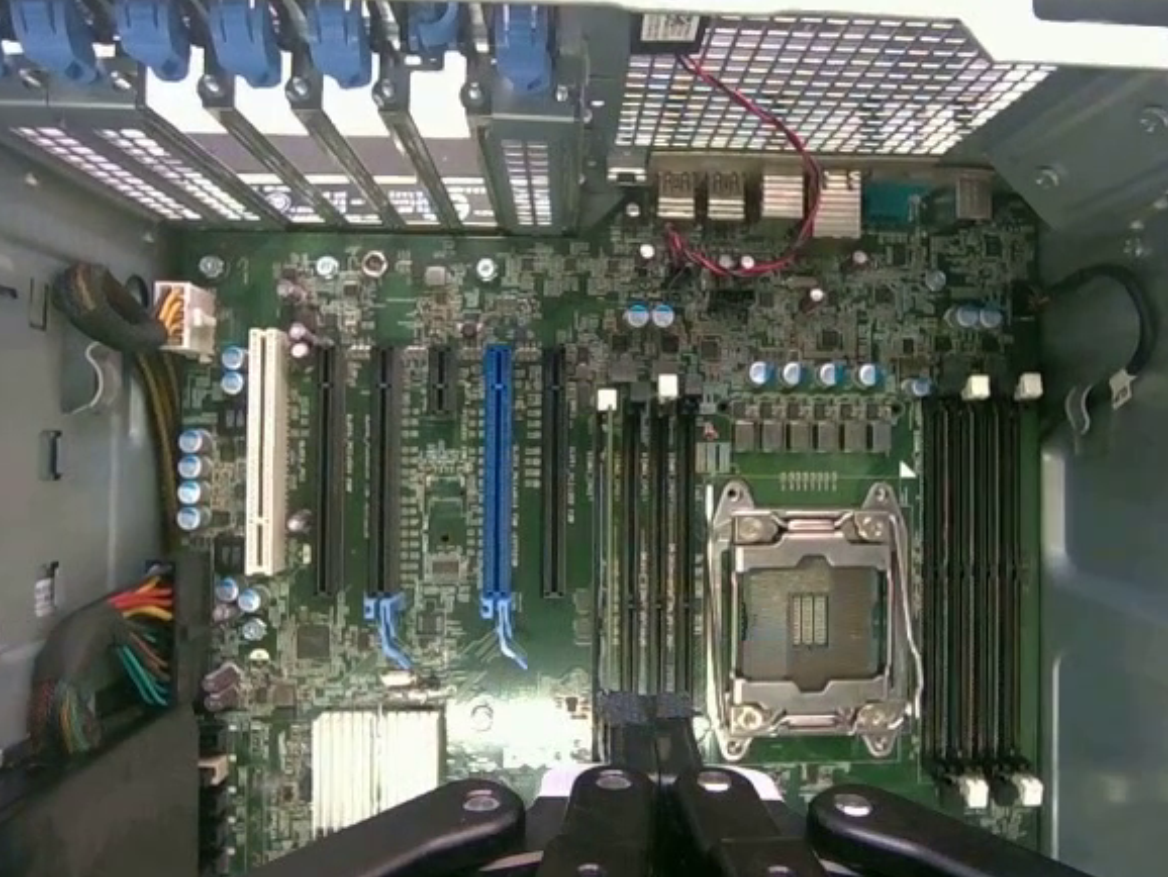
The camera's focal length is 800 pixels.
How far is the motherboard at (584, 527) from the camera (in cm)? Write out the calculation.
Actual span ~ 31.7 cm
Endpoints: (189, 542), (1035, 512)
Span in pixels = sqrt((1035 - 189)**2 + (542 - 512)**2) = 847 px
Depth = focal length * actual span / span in pixels = 800 * 31.7 / 847 = 29.9 cm
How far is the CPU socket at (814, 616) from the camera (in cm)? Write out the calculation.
Actual span ~ 8.3 cm
Endpoints: (814, 510), (814, 734)
Span in pixels = 734 - 510 = 224 px
Depth = focal length * actual span / span in pixels = 800 * 8.3 / 224 = 29.6 cm
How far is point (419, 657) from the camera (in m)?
0.291
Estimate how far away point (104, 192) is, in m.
0.245
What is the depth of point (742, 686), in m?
0.292
